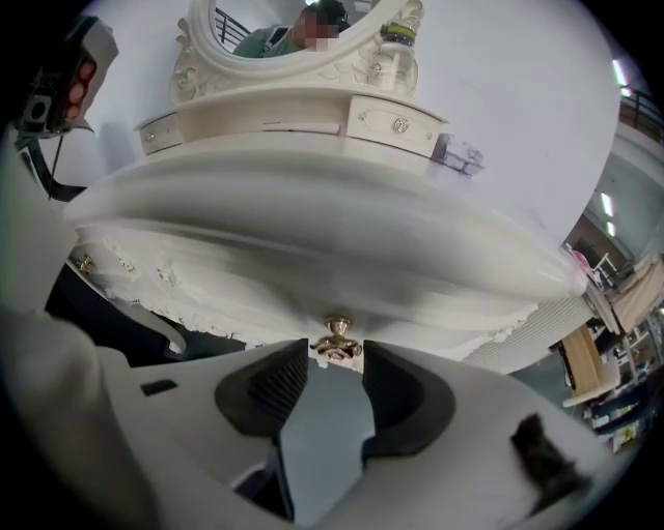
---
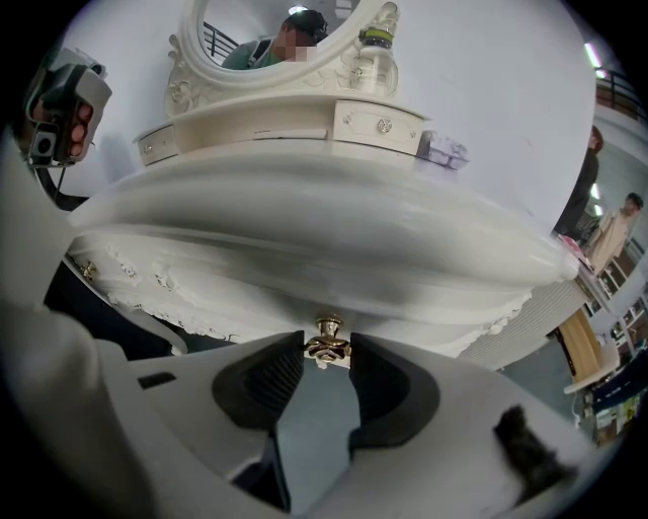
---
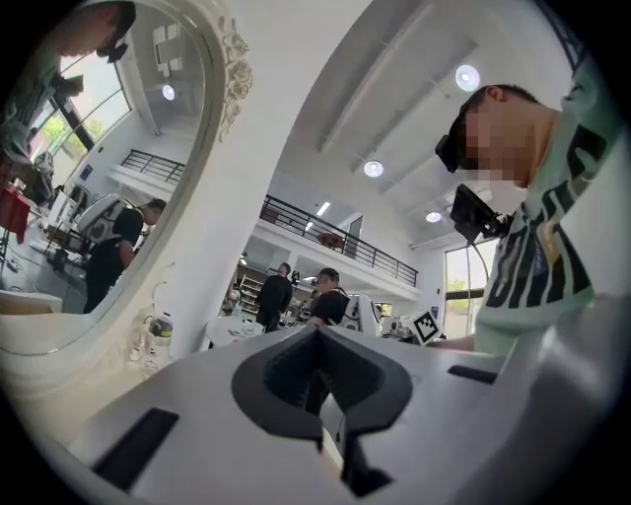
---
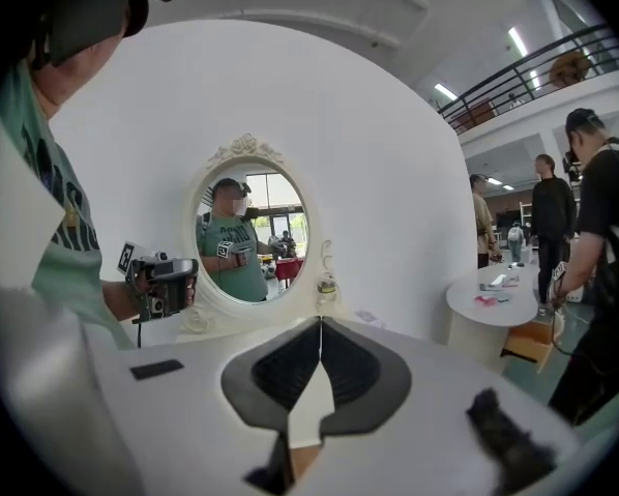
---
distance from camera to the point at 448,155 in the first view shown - 22.2cm.
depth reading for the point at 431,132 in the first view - 21.4cm.
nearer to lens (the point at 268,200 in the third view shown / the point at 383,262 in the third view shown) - The point at 268,200 in the third view shown.
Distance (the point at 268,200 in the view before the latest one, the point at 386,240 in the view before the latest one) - 456.5cm.
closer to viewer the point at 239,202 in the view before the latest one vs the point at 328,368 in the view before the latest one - The point at 328,368 in the view before the latest one.
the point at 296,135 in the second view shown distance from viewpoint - 29.0cm.
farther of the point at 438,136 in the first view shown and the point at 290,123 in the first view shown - The point at 290,123 in the first view shown.
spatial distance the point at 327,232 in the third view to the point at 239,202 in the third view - 404.7cm.
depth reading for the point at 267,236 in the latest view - 61.6cm.
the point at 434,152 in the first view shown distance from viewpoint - 24.3cm.
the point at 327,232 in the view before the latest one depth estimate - 475.3cm.
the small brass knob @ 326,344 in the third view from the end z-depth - 10.0cm.
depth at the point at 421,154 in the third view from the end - 24.7cm.
